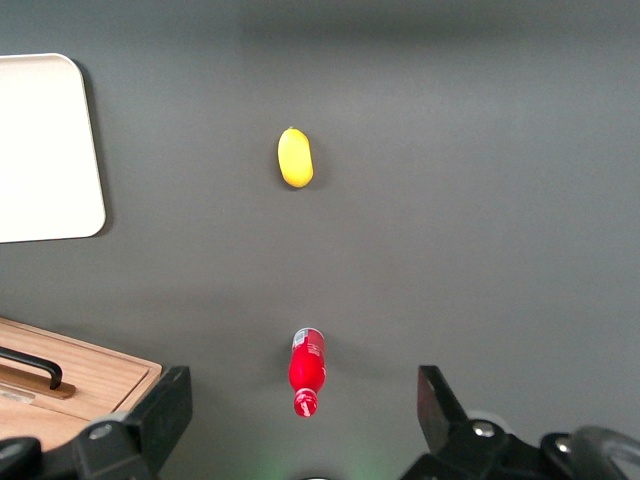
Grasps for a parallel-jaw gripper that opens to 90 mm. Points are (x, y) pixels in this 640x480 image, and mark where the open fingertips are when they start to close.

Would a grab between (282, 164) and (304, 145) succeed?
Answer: No

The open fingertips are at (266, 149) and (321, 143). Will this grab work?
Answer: Yes

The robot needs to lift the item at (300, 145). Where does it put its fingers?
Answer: [[273, 161], [317, 155]]

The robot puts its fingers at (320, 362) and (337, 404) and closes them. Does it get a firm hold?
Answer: No

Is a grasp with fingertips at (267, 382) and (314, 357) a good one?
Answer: No

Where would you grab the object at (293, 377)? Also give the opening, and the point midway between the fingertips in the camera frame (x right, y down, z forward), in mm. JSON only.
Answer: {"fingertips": [[287, 378], [329, 406]], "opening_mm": 70, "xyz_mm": [-21, 203, 513]}

